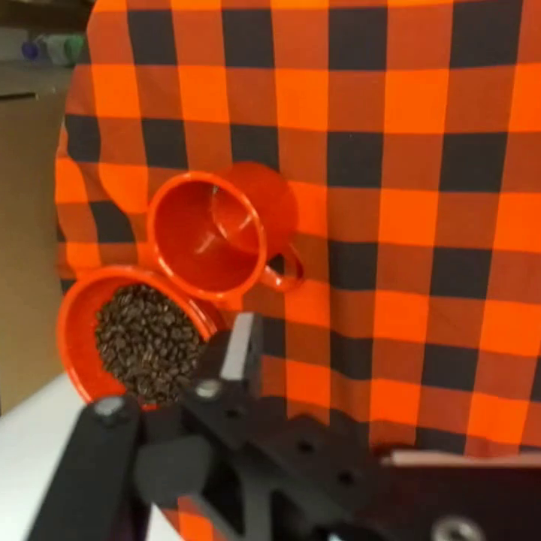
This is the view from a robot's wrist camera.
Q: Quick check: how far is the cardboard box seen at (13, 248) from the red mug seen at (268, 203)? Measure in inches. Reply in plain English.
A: Taking depth into account, the cardboard box seen at (13, 248) and the red mug seen at (268, 203) are 15.0 inches apart.
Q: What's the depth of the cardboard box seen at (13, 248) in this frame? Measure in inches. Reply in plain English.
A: Seen from the camera, the cardboard box seen at (13, 248) lies at a depth of 24.0 inches.
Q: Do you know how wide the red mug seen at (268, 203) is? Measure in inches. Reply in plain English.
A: In reality, the red mug seen at (268, 203) is 4.2 inches wide.
